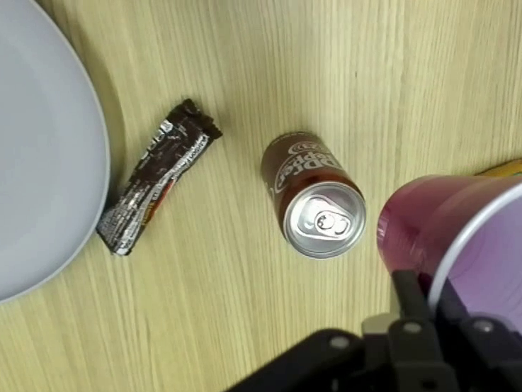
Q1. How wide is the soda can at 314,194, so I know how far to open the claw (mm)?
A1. 52 mm

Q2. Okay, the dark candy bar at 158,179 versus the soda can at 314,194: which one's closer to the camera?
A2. Should be the soda can.

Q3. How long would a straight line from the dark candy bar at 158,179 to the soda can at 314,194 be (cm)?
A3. 13.6 cm or so.

